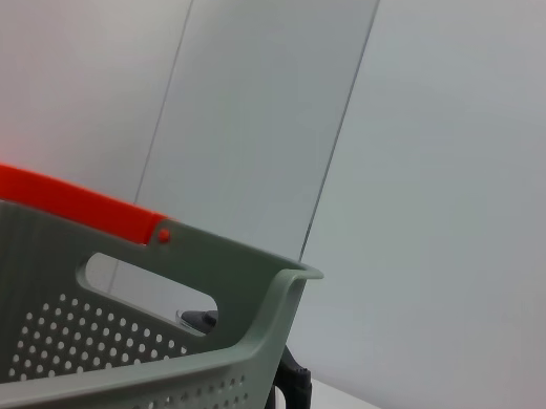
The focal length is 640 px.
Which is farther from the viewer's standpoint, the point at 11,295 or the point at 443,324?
the point at 443,324

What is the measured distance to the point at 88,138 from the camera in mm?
512

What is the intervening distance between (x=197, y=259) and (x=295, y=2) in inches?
16.83

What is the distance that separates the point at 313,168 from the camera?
0.885 metres

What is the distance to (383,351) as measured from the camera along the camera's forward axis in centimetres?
84.9

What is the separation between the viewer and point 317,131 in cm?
86.6

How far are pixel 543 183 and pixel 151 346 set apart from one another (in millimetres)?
573

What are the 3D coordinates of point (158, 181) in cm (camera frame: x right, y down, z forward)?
(-10.8, -2.1, 60.1)

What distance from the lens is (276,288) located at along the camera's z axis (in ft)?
0.941

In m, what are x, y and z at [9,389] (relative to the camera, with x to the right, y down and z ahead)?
(-0.067, 0.048, 0.165)

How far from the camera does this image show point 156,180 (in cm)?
59.9

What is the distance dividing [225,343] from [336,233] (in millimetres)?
525

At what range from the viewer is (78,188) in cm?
44.1

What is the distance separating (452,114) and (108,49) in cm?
49.1

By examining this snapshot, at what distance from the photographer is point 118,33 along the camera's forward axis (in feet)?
1.676

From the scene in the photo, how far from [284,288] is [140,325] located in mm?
158

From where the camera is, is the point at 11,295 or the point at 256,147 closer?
the point at 11,295

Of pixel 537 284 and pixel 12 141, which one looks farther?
pixel 537 284

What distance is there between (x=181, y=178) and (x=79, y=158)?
0.450 feet

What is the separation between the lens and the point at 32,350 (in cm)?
43.2

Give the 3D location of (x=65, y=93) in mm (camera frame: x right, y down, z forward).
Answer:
(-154, -82, 482)
